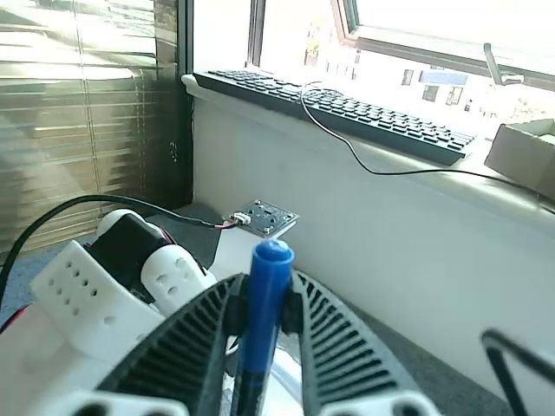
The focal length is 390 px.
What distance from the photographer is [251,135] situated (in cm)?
67.4

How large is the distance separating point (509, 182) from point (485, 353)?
23.6 centimetres

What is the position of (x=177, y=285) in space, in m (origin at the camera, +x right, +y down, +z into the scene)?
(-0.051, 0.036, 0.181)

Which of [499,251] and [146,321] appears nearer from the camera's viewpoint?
[146,321]

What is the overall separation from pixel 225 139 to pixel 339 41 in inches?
19.42

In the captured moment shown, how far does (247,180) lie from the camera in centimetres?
72.4

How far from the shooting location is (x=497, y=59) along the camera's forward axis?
30.04 inches

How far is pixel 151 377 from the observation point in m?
0.082

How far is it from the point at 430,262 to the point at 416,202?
3.35 inches

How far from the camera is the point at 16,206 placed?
0.644 m

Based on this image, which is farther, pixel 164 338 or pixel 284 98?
pixel 284 98

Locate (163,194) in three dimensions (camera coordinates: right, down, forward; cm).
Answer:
(-26.6, -3.0, 84.2)

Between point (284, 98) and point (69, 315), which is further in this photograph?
point (284, 98)

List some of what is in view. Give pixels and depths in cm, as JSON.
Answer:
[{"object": "blue pen", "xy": [266, 264], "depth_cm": 11.4}]

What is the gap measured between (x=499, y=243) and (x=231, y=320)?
424 mm

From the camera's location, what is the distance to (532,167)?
0.400 meters

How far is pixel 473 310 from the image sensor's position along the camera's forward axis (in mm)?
501

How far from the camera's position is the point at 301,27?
96.2cm
